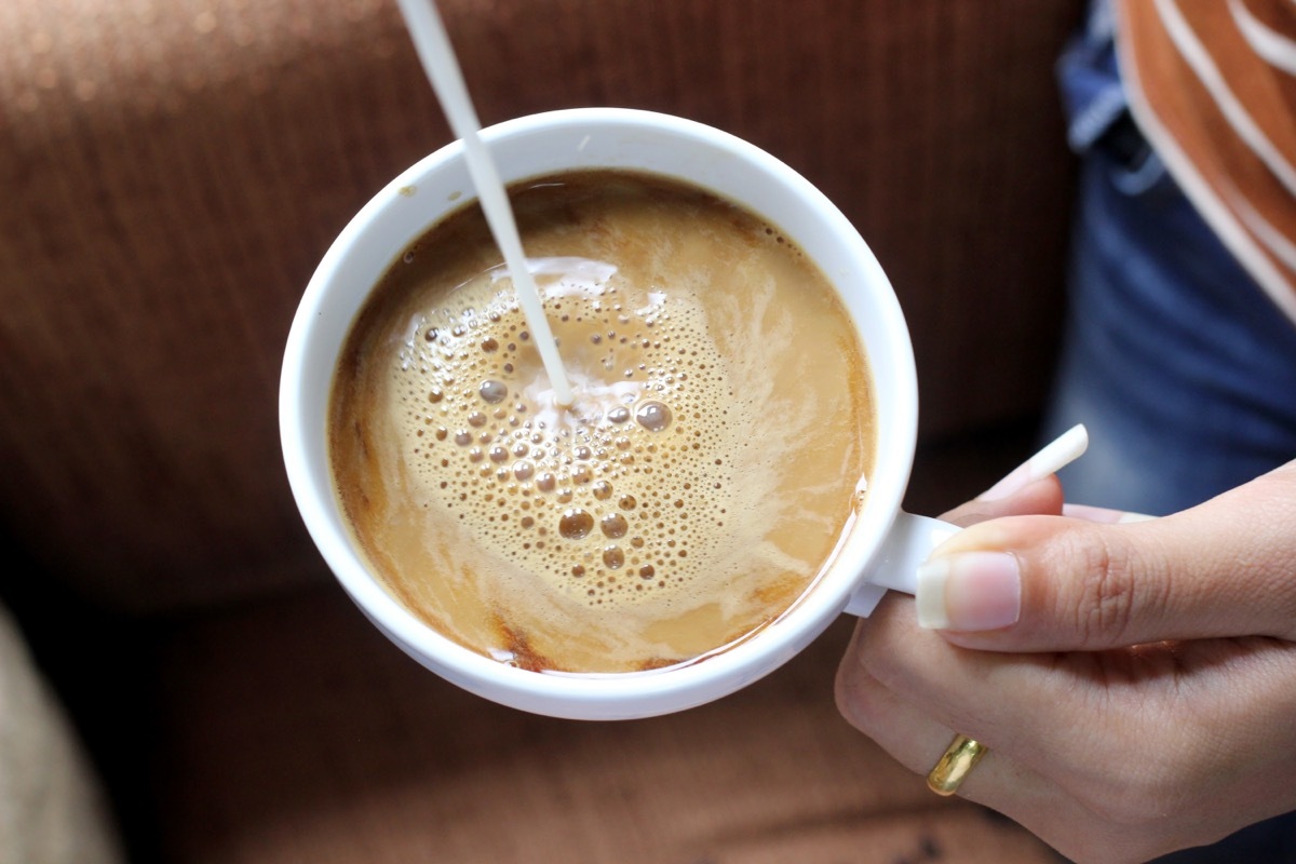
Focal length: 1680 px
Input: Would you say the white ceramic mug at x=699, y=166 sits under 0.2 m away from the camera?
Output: No
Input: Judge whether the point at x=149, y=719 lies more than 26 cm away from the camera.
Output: Yes
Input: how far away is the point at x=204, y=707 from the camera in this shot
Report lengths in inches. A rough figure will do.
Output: Its depth is about 16 in.
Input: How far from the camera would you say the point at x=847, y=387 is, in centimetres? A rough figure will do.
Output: Close to 29 cm.
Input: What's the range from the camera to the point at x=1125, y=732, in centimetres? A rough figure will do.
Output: Roughly 29 cm from the viewpoint.
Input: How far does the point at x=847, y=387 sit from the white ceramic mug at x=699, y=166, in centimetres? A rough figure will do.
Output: roughly 5 cm
